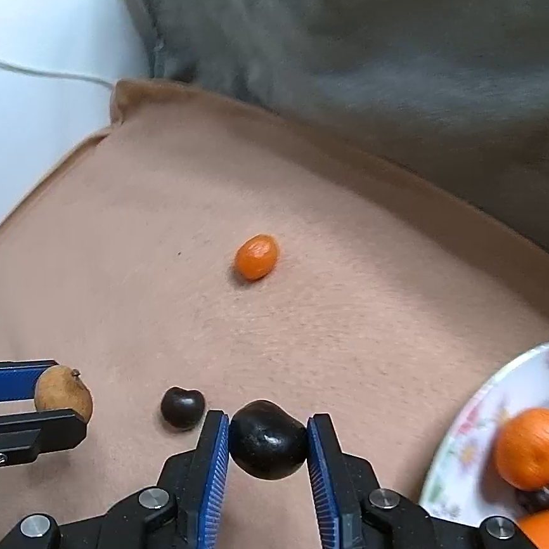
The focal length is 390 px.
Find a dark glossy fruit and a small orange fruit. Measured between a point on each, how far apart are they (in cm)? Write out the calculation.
Dark glossy fruit: at (267, 449), depth ≈ 11.0 cm
Small orange fruit: at (256, 257), depth ≈ 23.1 cm
Offset in the image plane ≈ 7.7 cm
Depth offset = 23.1 − 11.0 = 12.1 cm
Distance = √(offset in the image plane² + depth offset²) = √(7.7² + 12.1²) = 14.3 cm
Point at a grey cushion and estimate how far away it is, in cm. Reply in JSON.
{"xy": [451, 52], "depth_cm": 13.5}
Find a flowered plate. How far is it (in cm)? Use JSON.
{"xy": [464, 433], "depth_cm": 15.2}
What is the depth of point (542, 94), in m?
0.111
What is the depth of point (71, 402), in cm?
14.5
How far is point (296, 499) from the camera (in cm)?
18.4
